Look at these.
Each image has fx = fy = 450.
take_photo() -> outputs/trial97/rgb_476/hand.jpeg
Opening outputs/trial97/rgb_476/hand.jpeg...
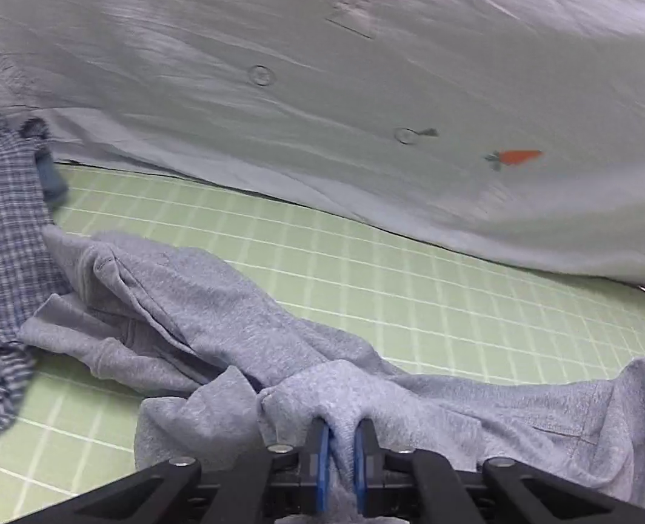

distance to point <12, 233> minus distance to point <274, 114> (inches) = -6.8
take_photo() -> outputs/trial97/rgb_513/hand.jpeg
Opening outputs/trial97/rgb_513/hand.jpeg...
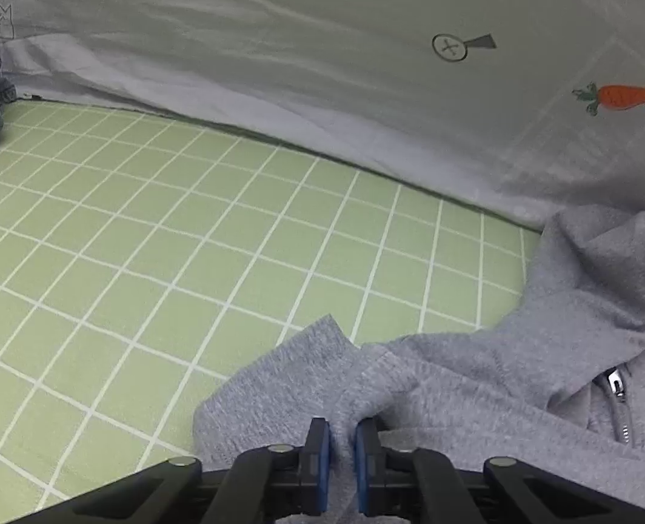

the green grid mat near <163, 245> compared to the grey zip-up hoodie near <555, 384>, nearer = grey zip-up hoodie
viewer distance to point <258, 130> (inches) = 16.3
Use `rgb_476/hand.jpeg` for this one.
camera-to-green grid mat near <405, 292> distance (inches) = 20.1
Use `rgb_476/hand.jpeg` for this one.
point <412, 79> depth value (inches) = 19.1
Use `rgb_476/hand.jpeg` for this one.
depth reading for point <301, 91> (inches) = 20.8
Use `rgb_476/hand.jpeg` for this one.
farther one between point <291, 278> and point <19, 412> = point <291, 278>
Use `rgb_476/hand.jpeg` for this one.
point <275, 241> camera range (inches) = 21.0
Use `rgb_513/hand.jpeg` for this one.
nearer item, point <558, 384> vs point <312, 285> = point <558, 384>
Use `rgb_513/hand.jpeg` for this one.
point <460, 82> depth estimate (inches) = 13.4
